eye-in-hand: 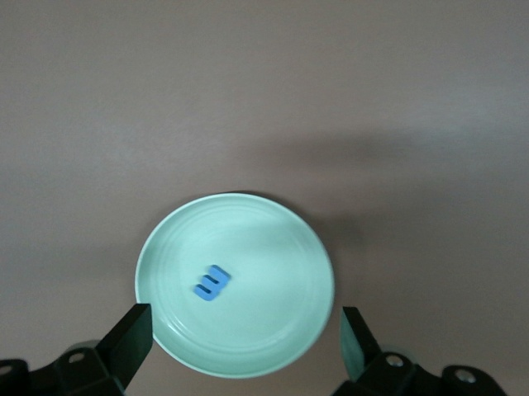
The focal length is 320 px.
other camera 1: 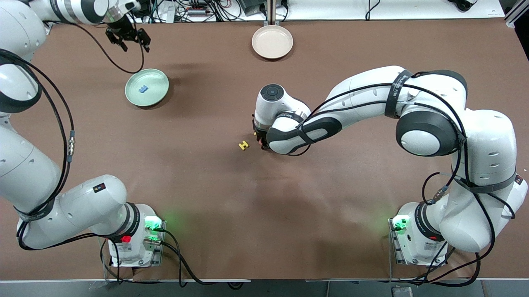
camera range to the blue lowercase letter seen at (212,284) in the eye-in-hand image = 339 millimeters
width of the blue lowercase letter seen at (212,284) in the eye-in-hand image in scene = 25 millimeters
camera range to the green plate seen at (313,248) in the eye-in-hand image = 322 millimeters
